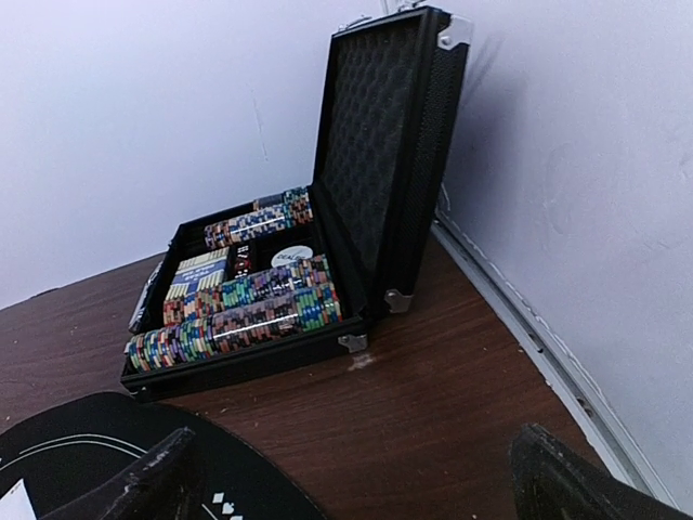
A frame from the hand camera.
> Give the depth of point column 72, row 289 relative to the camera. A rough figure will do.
0.48 metres
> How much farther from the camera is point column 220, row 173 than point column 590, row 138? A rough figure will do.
0.28 metres
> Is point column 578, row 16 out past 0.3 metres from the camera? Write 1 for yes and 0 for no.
0
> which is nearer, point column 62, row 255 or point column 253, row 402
point column 253, row 402
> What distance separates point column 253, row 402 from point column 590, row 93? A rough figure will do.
0.32 metres
